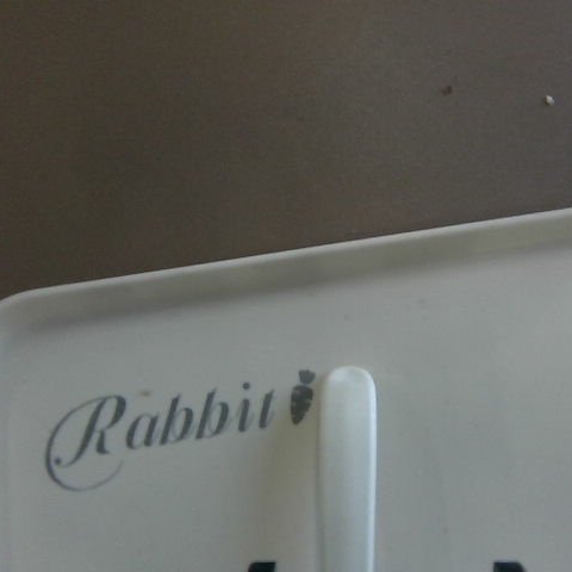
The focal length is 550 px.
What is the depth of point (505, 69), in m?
0.20
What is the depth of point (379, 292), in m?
0.18
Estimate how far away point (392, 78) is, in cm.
20.4
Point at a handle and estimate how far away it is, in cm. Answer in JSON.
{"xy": [349, 402], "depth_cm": 17.5}
